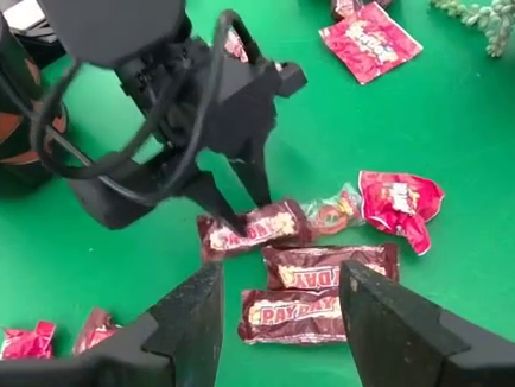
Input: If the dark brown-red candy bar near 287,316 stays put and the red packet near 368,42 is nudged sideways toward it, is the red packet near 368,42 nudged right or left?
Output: Left
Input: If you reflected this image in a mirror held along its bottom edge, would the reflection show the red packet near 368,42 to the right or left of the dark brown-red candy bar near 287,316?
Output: Right
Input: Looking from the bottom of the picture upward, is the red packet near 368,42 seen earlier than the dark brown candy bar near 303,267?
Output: No
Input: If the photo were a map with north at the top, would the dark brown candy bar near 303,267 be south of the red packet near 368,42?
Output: Yes
